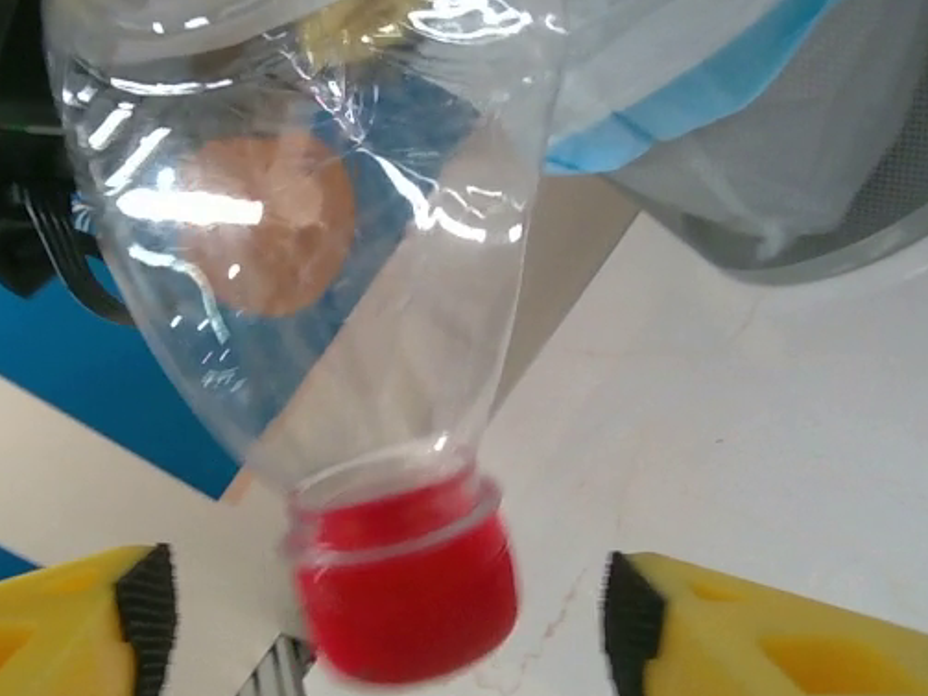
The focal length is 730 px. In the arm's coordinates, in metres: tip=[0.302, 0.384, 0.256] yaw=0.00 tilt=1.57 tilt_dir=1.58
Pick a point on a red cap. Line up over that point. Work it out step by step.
Red cap: at (404, 593)
Spot straight below the gripper: (390, 584)
Gap right in the image: about 0.001 m
Gap up in the image: about -0.001 m
Image right, in the arm's axes = (cos(yaw), sin(yaw)) = (cos(0.00), sin(0.00)) = (1.000, 0.000)
Image up, in the arm's axes = (-sin(yaw), cos(yaw)) = (0.000, 1.000)
Move = gap right * image right + gap up * image up = 0.001 * (1.000, 0.000) + (-0.001) * (0.000, 1.000) = (0.001, -0.001) m
Target = tip + move = (0.302, 0.384) + (0.001, -0.001) = (0.303, 0.383) m
Distance to move = sqrt(0.001^2 + (-0.001)^2) = 0.001 m
Already lined up (within 0.02 m)? 0.001 < 0.02, so yes
